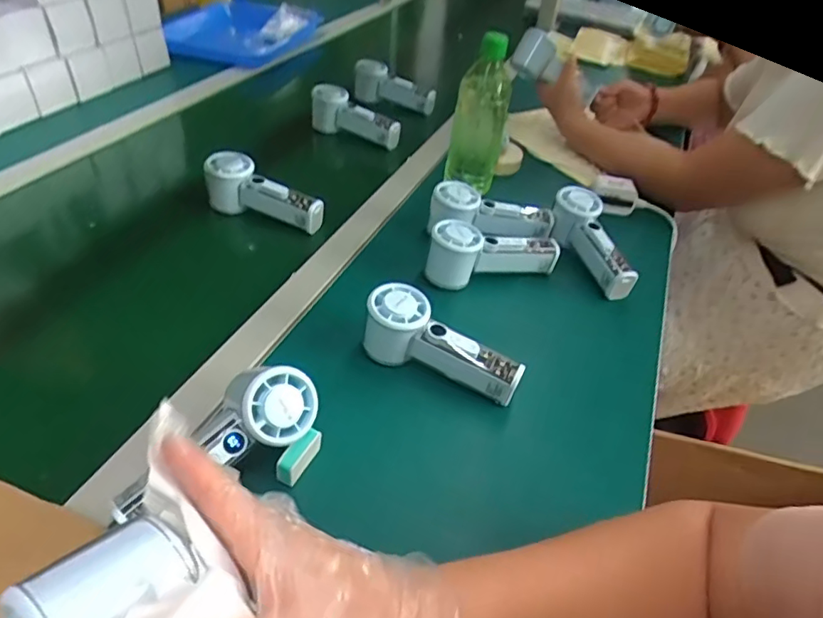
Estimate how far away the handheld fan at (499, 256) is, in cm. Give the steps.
Endpoints: (429, 246), (552, 271)
Physical size ~ 14.3 cm
Apparent size = sqrt((552 - 429)**2 + (271 - 246)**2) = 126 px
Focal length ~ 560 px
Distance = focal length * physical size / apparent size = 560 * 14.3 / 126 = 63.6 cm
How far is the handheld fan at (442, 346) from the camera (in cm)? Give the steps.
Endpoints: (366, 314), (525, 369)
Physical size ~ 15.6 cm
Apparent size = sqrt((525 - 366)**2 + (369 - 314)**2) = 168 px
Distance = focal length * physical size / apparent size = 560 * 15.6 / 168 = 52.0 cm
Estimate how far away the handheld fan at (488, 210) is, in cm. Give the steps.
Endpoints: (429, 206), (552, 213)
Physical size ~ 15.4 cm
Apparent size = sqrt((552 - 429)**2 + (213 - 206)**2) = 123 px
Distance = focal length * physical size / apparent size = 560 * 15.4 / 123 = 70.1 cm
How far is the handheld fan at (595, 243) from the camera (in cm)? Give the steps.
Endpoints: (561, 188), (618, 300)
Physical size ~ 15.3 cm
Apparent size = sqrt((618 - 561)**2 + (300 - 188)**2) = 126 px
Distance = focal length * physical size / apparent size = 560 * 15.3 / 126 = 68.0 cm
